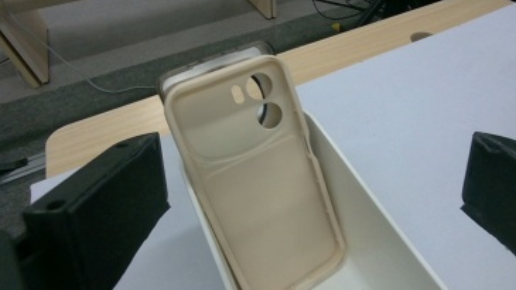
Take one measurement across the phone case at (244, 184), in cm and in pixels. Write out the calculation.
Physical size ~ 8.3 cm
Opposite edges: (199, 201), (316, 159)
Size in pixels = sqrt((316 - 199)**2 + (201 - 159)**2) = 124 px
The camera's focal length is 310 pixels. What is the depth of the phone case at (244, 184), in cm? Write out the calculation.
Depth = focal length * physical size / size in pixels = 310 * 8.3 / 124 = 20.8 cm
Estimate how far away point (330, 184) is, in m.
0.227
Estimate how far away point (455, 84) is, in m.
0.394
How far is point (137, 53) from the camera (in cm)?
159.4
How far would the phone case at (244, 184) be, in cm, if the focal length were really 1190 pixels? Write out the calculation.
Depth = focal length * physical size / size in pixels = 1190 * 8.3 / 124 = 79.7 cm
